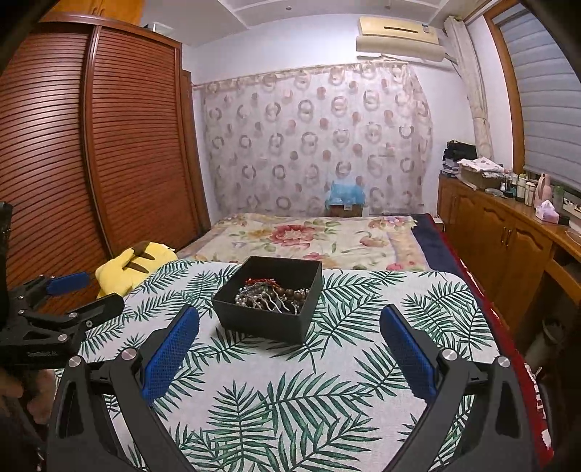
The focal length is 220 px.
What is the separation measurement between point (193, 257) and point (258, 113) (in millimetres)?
1645

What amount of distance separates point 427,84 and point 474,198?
123.5 cm

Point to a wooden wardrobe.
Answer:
(73, 163)

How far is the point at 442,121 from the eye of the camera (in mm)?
1542

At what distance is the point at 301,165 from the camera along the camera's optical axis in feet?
6.826

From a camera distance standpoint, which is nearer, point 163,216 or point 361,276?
point 361,276

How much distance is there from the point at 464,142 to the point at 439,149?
0.318 meters

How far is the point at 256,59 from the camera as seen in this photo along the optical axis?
1677 millimetres

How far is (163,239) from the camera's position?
1.126m

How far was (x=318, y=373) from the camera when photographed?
22.9 centimetres

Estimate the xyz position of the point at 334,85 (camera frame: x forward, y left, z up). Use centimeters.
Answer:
(167.8, -42.0, 149.0)

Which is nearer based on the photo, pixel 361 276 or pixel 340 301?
pixel 340 301

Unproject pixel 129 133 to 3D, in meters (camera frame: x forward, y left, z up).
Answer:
(0.788, 0.789, 0.552)

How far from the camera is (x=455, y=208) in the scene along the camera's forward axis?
152.6 centimetres

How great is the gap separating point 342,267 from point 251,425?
816 millimetres

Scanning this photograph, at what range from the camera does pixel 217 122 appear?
6.632 feet

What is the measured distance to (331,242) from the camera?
1196 mm

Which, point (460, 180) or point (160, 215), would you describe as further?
point (460, 180)
